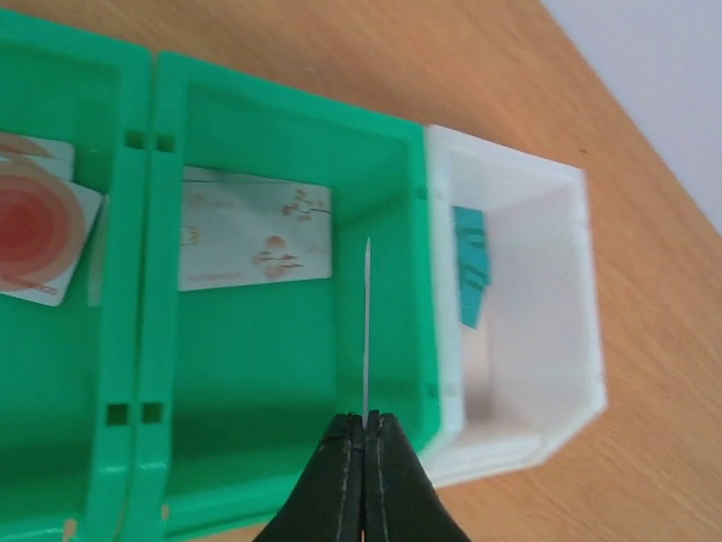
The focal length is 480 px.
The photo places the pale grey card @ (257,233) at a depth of 25.1 cm.
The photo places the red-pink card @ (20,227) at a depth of 19.6 cm.
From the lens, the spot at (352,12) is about 31.9 cm away.
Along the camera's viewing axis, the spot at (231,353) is 23.7 cm out.
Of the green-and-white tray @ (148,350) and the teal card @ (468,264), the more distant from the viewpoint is the teal card.
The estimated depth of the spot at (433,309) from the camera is 21.1 cm.
